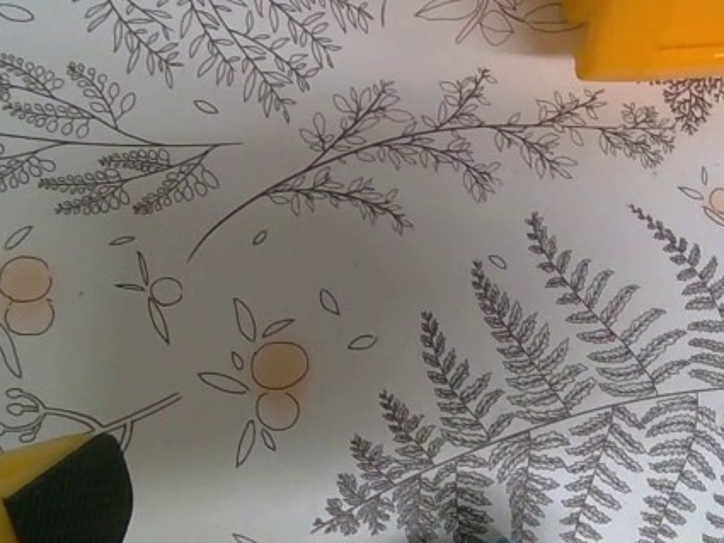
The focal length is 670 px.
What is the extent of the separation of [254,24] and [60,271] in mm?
73

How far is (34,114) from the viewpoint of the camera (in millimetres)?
156

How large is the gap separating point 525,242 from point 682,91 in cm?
6.5

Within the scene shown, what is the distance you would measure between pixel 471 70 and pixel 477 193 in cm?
3.3

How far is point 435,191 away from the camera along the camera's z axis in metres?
0.165

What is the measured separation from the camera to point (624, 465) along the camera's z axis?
16.4cm

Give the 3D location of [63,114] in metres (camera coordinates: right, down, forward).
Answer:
(-0.068, -0.036, 0.156)

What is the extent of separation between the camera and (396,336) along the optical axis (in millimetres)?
161

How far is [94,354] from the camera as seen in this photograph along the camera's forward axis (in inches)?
6.03

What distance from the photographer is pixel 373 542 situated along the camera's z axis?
6.16 inches

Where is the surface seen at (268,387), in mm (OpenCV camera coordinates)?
(-21, 26, 157)

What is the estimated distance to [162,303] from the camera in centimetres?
15.6

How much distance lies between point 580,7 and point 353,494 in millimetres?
133

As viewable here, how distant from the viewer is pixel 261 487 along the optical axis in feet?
0.508

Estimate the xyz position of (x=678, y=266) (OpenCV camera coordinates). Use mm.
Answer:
(85, -1, 170)

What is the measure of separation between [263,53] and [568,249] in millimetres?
91

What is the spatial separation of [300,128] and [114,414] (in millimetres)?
77

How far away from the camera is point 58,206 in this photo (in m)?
0.155
